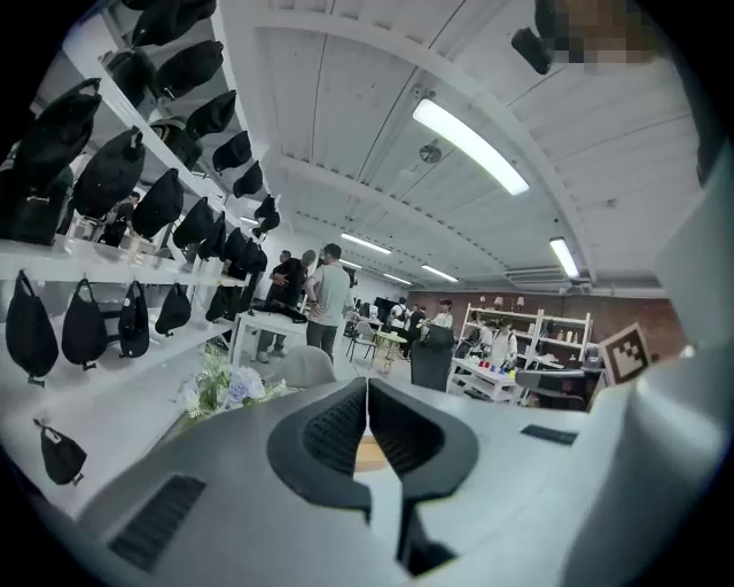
* **depth to the spot at pixel column 314, row 171:** 2.28m
* **the spot at pixel column 437, row 360 z distance from camera:** 1.26m
* **the spot at pixel column 305, row 208–the spot at pixel column 273, row 350 distance:** 3.21m
* **3D dist the spot at pixel column 314, row 171 to the spot at pixel column 376, row 182:** 0.97m
* **the spot at pixel column 437, row 360–the spot at pixel column 361, row 219 distance:** 3.32m
* **depth of the spot at pixel column 314, row 142:** 1.80m
* **the spot at pixel column 273, row 350 camera depth:** 2.49m
